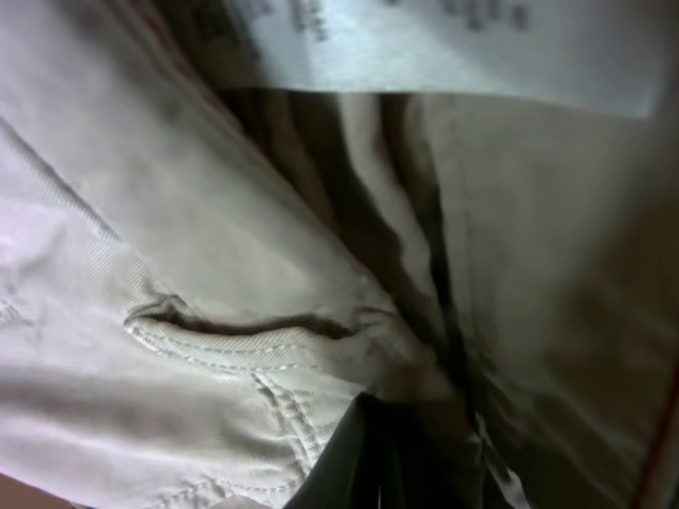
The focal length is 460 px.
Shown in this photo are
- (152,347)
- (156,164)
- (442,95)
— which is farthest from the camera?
(152,347)

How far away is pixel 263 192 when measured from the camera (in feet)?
0.247

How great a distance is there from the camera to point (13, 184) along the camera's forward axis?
0.096 metres

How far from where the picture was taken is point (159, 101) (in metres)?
0.073

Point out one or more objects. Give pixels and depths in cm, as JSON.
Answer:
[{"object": "white label", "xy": [468, 50], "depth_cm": 5.4}]

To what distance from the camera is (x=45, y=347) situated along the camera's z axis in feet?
0.392

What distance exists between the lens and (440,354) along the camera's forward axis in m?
0.083

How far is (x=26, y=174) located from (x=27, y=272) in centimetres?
2.6

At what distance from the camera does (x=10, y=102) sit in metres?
0.085

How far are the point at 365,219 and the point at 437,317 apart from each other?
2.1 cm

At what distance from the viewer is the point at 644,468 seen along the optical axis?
7.5 cm

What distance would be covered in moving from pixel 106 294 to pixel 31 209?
0.022 metres

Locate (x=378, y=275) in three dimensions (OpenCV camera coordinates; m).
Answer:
(0.007, 0.004, 0.079)

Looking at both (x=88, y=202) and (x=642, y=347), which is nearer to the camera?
(x=642, y=347)

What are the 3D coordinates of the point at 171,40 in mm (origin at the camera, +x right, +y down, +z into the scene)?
(-24, -31, 69)

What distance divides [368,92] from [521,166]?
23 millimetres

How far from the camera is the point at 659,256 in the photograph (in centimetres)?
5.8

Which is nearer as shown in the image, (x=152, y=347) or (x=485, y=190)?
(x=485, y=190)
